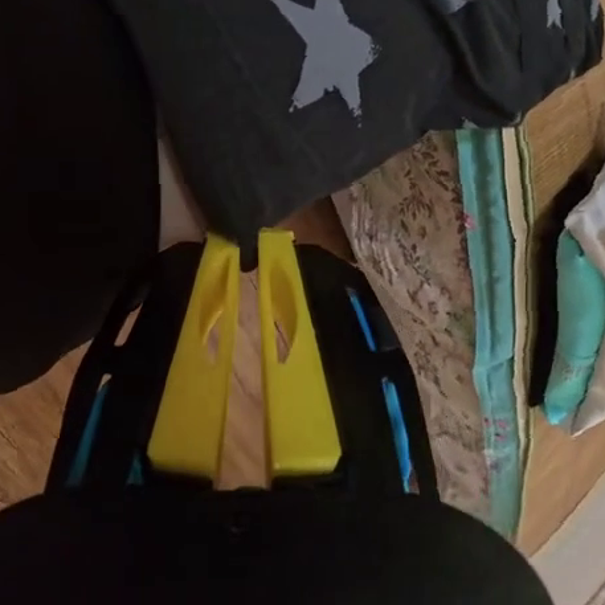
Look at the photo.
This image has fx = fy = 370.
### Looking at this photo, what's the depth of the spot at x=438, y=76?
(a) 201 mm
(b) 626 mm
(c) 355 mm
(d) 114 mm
(a) 201 mm

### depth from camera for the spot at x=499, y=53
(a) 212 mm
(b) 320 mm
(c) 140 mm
(a) 212 mm

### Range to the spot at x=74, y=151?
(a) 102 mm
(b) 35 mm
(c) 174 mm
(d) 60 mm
(a) 102 mm

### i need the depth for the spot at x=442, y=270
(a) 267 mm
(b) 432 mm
(b) 432 mm

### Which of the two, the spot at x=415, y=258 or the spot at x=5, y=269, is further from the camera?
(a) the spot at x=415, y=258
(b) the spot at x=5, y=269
(a) the spot at x=415, y=258

